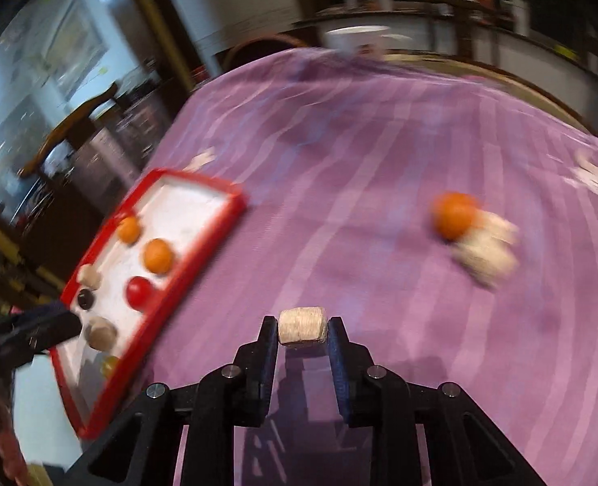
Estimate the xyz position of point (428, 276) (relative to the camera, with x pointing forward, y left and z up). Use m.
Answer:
(0.151, -0.088, -0.022)

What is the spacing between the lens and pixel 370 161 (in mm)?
231

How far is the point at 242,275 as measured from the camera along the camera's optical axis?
0.194m

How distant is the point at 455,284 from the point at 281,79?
42.7 centimetres

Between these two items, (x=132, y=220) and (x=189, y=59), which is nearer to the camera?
(x=132, y=220)

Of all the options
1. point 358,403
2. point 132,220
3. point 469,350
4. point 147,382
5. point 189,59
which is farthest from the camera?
point 189,59

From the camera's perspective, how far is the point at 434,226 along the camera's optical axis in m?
0.171

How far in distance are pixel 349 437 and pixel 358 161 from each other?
9.08 inches

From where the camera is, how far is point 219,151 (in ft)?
1.068

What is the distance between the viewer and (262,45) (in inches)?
48.98

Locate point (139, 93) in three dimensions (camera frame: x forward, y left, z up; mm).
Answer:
(966, 859, 829)

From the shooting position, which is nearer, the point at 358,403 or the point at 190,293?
the point at 358,403

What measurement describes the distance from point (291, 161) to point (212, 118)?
20.8cm

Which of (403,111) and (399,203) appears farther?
(403,111)

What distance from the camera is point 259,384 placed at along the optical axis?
0.072m

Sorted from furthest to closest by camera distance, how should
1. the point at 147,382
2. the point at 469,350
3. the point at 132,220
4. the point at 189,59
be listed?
the point at 189,59 > the point at 132,220 > the point at 147,382 > the point at 469,350

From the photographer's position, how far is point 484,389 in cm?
9.6

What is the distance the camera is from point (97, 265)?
0.268 metres

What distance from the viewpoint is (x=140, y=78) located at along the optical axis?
38.03 inches

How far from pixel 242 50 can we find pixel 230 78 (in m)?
1.399

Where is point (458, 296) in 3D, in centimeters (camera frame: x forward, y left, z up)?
(13.6, -10.5, -3.4)

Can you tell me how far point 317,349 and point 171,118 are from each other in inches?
22.88

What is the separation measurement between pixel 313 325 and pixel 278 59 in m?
0.454
